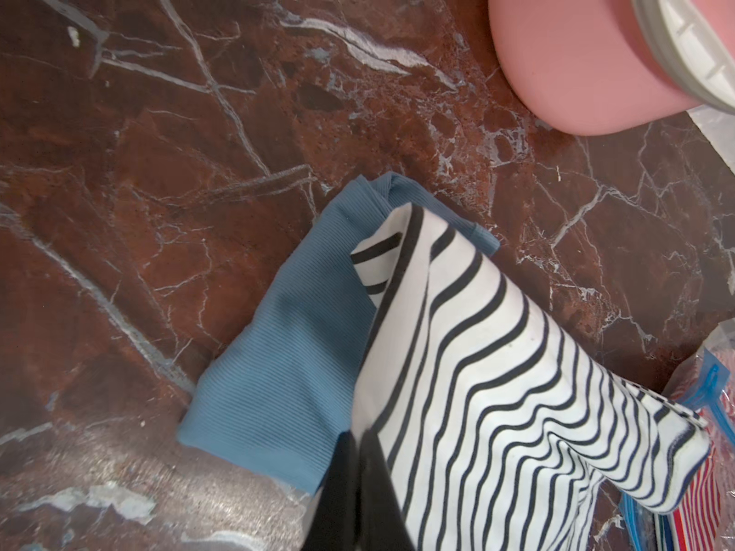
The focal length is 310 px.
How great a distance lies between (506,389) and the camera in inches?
7.67

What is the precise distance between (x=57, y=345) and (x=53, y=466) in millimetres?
54

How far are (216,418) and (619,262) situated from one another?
34.5cm

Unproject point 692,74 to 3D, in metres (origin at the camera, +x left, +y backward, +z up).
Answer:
(-0.151, -0.149, 0.088)

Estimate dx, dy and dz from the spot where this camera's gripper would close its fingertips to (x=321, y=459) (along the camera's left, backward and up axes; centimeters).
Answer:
(2.3, -7.9, -4.8)

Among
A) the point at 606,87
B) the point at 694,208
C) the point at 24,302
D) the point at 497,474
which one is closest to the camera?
the point at 24,302

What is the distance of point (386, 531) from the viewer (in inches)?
2.41

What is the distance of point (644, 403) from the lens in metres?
0.22

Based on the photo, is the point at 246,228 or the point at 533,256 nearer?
the point at 246,228

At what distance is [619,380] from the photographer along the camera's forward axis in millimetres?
216

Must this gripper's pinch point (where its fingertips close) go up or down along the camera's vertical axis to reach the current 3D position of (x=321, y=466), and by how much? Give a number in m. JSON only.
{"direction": "down", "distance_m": 0.052}

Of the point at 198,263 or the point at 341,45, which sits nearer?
the point at 198,263

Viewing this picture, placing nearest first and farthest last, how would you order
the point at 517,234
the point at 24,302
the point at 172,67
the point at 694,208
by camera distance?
the point at 24,302 < the point at 172,67 < the point at 517,234 < the point at 694,208

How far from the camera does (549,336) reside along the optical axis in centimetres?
18.5

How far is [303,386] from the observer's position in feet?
0.57

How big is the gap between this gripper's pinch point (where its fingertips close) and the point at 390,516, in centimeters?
3.2

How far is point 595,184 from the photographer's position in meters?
0.28

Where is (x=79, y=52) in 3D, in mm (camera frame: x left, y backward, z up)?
(143, -146, 103)

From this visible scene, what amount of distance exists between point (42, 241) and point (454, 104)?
0.26 meters

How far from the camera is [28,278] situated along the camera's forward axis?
13.9cm

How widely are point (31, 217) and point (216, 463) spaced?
0.482ft

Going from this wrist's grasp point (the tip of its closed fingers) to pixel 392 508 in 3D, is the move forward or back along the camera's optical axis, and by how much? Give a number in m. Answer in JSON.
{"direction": "back", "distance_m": 0.029}

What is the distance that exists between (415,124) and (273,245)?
12.5cm

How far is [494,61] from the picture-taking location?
24.0 cm

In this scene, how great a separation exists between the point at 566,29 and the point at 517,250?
0.434ft

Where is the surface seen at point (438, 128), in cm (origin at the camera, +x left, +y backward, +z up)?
(-5.0, -22.1, 9.8)

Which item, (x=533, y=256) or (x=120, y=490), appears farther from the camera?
(x=533, y=256)
